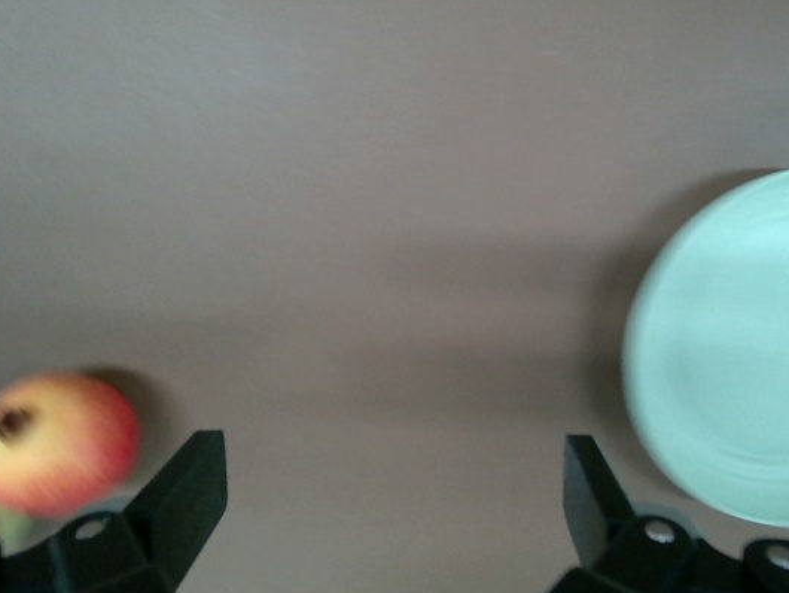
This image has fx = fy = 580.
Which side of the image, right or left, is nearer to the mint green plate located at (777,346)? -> Right
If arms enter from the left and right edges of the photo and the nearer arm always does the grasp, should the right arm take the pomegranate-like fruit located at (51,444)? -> No
